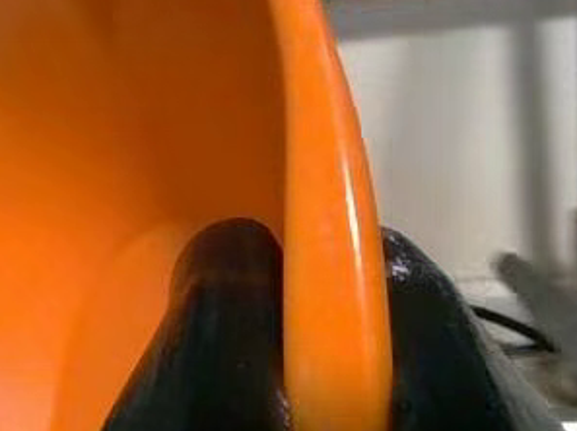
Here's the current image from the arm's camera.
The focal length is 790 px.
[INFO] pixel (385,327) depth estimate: 6 centimeters
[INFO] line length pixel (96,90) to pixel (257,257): 9 centimeters
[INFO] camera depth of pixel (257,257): 7 centimeters
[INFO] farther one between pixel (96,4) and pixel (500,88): pixel (500,88)
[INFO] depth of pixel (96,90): 15 centimeters
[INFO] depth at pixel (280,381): 6 centimeters
